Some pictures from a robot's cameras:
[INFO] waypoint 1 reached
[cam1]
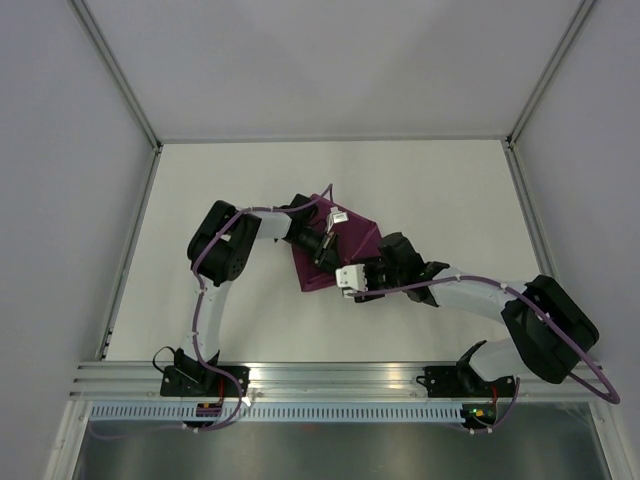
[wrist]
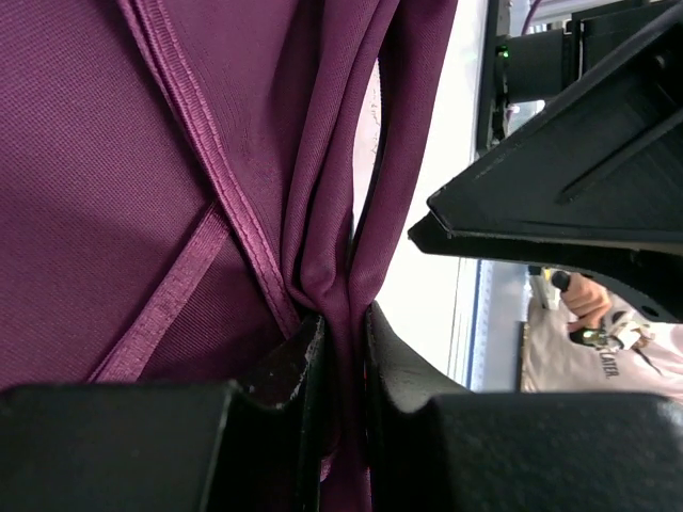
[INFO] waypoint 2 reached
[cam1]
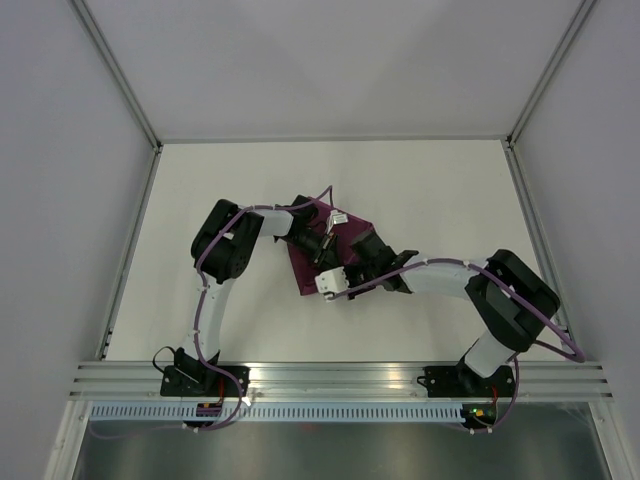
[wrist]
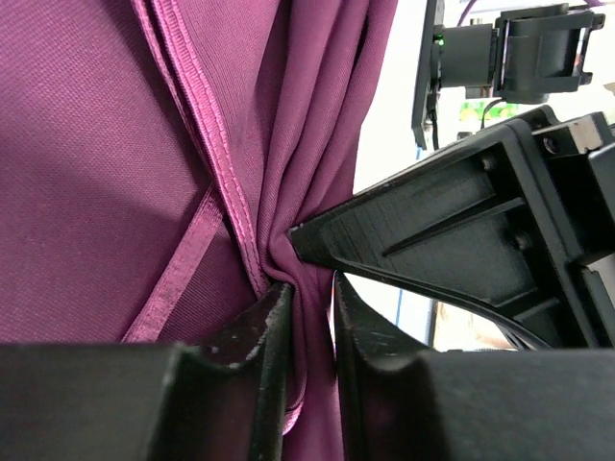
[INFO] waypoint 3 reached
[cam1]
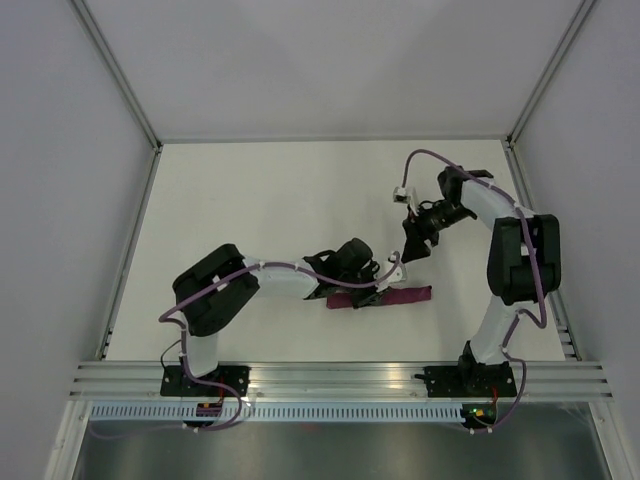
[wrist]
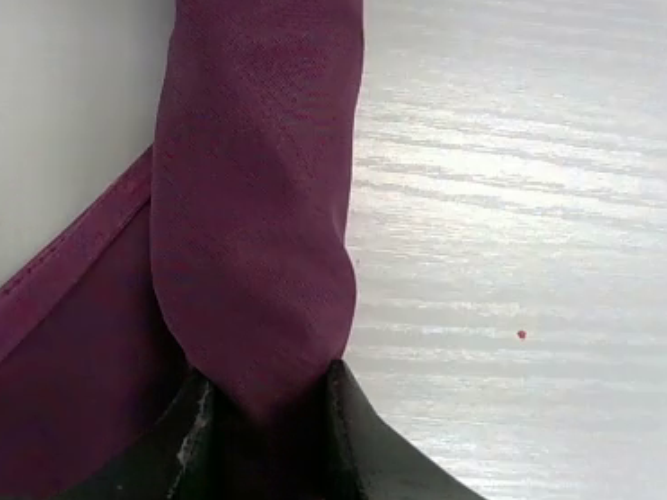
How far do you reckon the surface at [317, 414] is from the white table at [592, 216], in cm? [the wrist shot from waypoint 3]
8.1 centimeters

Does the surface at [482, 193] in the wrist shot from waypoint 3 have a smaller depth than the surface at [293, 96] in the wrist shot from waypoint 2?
no

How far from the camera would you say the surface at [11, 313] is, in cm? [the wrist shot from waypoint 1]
6.6 centimeters

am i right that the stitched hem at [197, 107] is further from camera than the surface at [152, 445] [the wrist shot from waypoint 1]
yes

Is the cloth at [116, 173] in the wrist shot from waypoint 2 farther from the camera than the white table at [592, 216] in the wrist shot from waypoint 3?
no

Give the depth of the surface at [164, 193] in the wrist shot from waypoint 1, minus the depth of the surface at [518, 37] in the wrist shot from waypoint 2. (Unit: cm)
-25.8 centimeters

